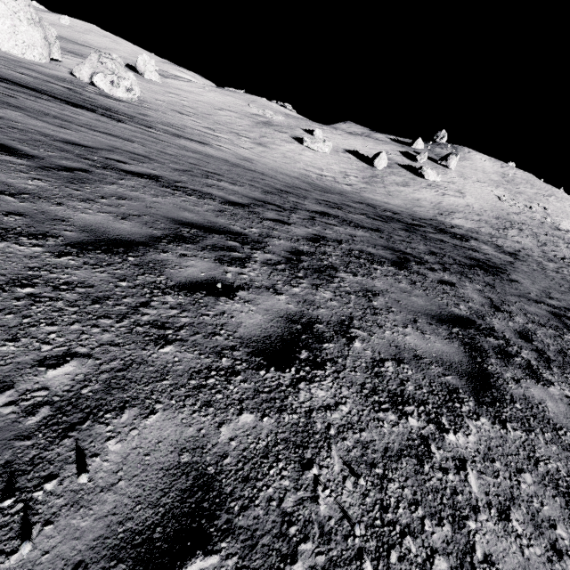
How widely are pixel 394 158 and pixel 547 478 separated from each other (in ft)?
164

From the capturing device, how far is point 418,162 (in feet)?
150

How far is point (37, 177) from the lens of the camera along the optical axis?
3.99m

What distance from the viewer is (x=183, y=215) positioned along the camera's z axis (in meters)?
4.66

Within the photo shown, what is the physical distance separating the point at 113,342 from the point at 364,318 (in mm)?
2615

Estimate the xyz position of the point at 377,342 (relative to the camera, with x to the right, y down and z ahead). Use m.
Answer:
(0.97, 0.61, 3.01)

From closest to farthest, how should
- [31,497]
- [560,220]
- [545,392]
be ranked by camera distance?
1. [31,497]
2. [545,392]
3. [560,220]

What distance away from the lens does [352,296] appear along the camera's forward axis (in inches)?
156

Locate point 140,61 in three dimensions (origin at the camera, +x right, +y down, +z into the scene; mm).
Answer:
(-17964, -27803, 35375)

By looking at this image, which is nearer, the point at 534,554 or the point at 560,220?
the point at 534,554

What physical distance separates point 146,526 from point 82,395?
73cm

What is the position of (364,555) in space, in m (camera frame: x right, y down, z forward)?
(0.35, 1.19, 1.26)

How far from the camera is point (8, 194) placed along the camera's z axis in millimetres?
3215

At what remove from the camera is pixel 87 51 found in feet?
135

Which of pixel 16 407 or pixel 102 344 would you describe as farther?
pixel 102 344

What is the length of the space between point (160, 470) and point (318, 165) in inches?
1377

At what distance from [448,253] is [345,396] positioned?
36.2 feet

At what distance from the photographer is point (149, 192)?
5.20 m

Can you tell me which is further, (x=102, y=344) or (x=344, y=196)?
(x=344, y=196)

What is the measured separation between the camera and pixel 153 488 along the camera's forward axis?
4.00 feet

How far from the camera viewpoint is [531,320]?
607cm

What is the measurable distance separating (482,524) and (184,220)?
4.58m

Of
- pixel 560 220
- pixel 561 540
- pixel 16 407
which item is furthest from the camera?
pixel 560 220
